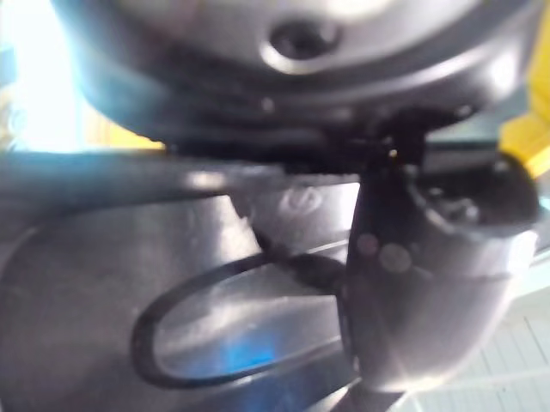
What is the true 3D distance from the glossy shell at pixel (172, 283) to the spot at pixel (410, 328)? 7.0 centimetres.
